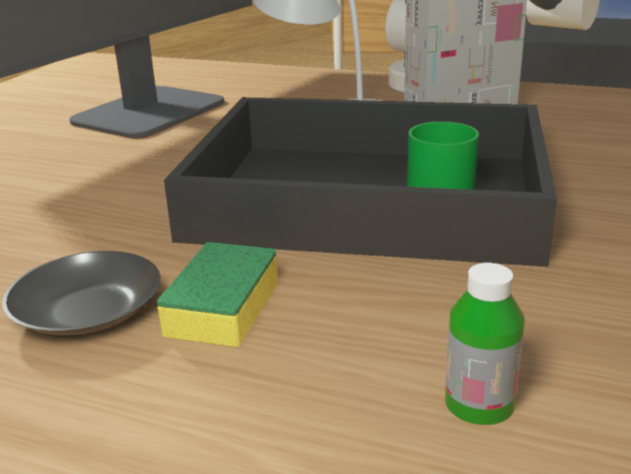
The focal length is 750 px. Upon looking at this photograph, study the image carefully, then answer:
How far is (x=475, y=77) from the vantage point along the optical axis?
3.565ft

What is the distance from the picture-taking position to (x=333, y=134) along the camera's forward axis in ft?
3.414

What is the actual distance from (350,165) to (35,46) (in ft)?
1.518

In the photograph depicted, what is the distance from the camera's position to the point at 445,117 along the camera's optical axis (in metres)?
0.999

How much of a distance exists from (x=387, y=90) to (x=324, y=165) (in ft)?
1.217

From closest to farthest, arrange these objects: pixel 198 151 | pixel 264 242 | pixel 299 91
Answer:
pixel 264 242 < pixel 198 151 < pixel 299 91

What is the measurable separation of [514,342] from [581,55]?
184.5 centimetres

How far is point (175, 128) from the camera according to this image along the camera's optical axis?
1173 millimetres

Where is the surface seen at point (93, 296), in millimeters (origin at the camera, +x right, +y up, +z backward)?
(-214, -58, -724)

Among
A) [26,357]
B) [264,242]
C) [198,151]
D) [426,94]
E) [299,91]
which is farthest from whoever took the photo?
[299,91]

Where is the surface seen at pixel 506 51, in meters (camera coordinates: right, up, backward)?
(0.277, 0.268, -1.089)

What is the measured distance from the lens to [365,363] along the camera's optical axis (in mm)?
622

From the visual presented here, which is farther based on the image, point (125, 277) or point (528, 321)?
point (125, 277)

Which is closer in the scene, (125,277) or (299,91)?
(125,277)

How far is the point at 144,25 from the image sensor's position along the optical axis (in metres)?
1.192

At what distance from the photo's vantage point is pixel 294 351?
642 millimetres

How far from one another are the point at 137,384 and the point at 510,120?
24.12 inches

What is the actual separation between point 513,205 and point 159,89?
80.2 cm

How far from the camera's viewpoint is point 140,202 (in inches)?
36.47

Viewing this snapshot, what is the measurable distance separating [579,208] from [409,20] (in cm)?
37.8

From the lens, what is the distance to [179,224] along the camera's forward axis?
0.815 meters

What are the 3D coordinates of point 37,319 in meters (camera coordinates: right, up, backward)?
(-0.254, -0.075, -0.687)
